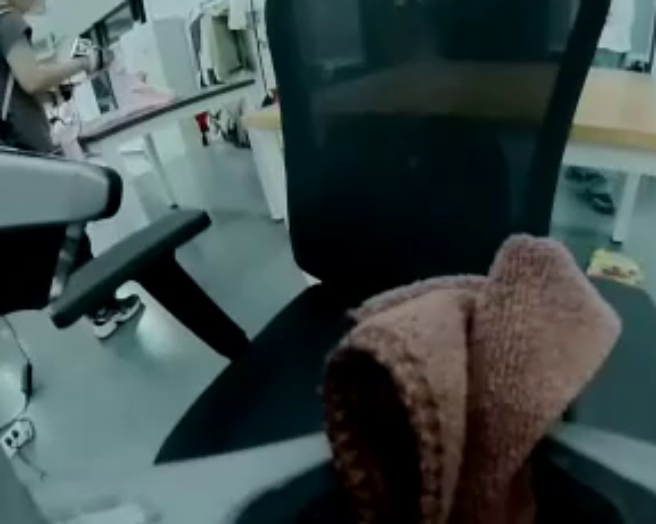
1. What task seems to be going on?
A brown cloth is being handled over an office chair.
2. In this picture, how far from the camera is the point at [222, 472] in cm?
7.0 centimeters
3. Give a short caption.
Brown cloth at a black office chair
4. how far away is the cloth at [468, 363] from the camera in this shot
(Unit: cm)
7.2 centimeters
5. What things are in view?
office chairs, brown cloth, tables, hanging clothes, a person, power strip
